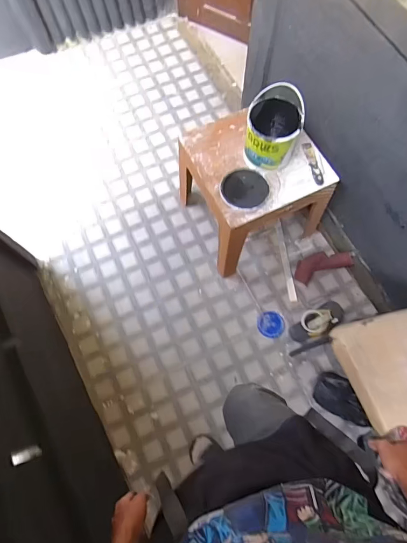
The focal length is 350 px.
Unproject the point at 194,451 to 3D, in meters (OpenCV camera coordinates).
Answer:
(-0.034, 0.689, 1.328)

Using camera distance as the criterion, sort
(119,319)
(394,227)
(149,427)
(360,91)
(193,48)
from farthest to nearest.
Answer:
(193,48) > (119,319) > (149,427) > (394,227) > (360,91)

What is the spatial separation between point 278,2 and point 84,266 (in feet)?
4.373

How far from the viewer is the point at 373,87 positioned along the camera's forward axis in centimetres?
106.1

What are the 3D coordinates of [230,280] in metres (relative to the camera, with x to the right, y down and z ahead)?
(0.123, 0.044, 1.600)

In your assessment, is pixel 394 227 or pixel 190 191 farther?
pixel 190 191

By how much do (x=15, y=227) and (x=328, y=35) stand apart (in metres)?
1.536

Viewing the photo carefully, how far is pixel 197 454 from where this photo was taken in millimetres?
1316

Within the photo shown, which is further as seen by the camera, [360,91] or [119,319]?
[119,319]

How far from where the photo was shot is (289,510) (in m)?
0.336

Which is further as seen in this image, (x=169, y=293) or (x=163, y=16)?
(x=163, y=16)

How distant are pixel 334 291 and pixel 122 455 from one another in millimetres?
1125

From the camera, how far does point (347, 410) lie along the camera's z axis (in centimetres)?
132.9

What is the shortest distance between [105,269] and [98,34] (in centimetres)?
153.5

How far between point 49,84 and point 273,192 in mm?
1659

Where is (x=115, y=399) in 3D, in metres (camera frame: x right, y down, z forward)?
(-0.362, 0.525, 1.422)

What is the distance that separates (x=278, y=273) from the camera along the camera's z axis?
5.262 ft

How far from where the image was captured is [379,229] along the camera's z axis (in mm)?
1318

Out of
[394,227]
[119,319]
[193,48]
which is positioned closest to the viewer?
[394,227]

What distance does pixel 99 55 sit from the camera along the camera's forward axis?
2103 mm

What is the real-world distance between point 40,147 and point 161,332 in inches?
45.49

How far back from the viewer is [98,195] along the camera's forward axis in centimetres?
179.4

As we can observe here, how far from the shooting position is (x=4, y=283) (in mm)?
1107
